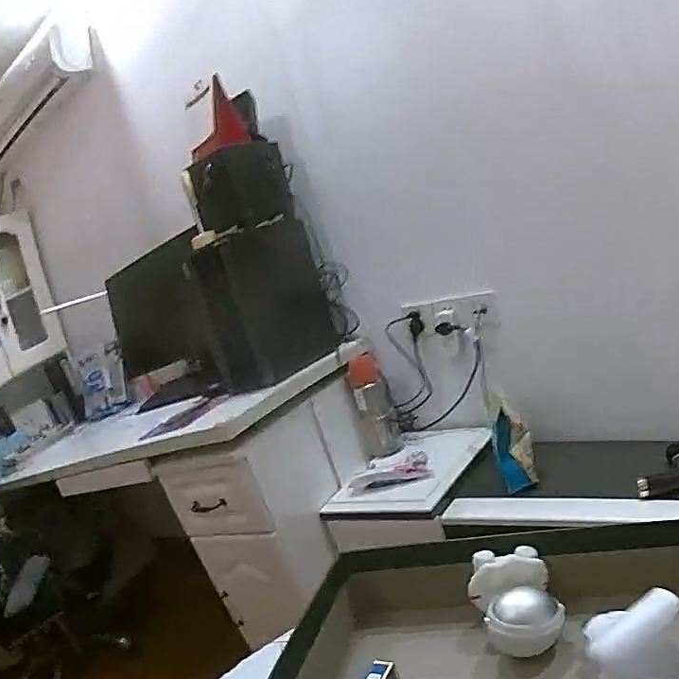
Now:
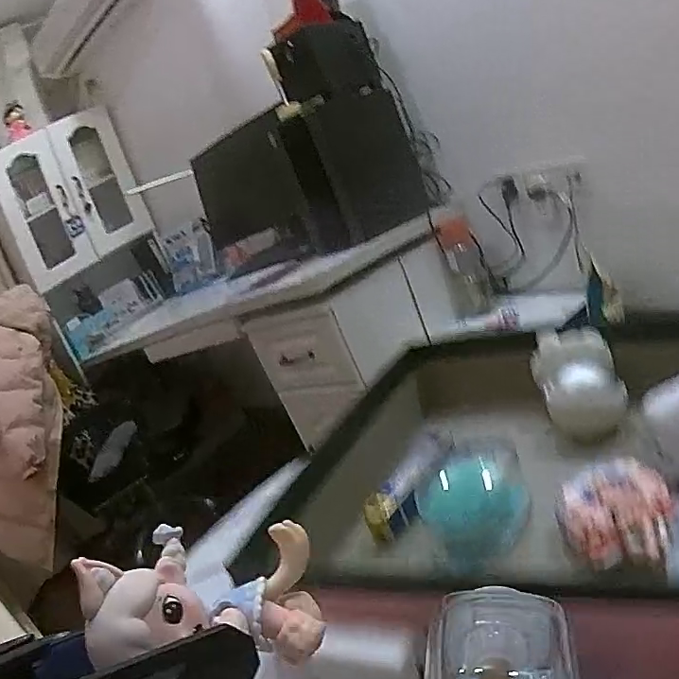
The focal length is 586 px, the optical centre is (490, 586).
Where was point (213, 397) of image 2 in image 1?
[123, 530]
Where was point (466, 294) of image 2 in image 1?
[374, 433]
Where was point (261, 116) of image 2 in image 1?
[176, 240]
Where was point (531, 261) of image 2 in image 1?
[438, 397]
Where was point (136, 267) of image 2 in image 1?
[49, 387]
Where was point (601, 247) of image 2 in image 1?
[507, 381]
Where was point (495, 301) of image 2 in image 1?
[401, 439]
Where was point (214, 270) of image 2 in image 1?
[124, 398]
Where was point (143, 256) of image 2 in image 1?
[55, 377]
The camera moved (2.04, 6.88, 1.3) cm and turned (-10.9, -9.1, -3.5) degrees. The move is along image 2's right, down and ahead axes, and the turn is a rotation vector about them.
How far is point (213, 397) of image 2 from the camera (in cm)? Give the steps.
Match in image 1: (123, 530)
Lens distortion: too large to triangulate
Estimated depth ≈ 228.4 cm
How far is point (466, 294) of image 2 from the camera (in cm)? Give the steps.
Match in image 1: (374, 433)
Lens distortion: too large to triangulate
Estimated depth ≈ 131.8 cm
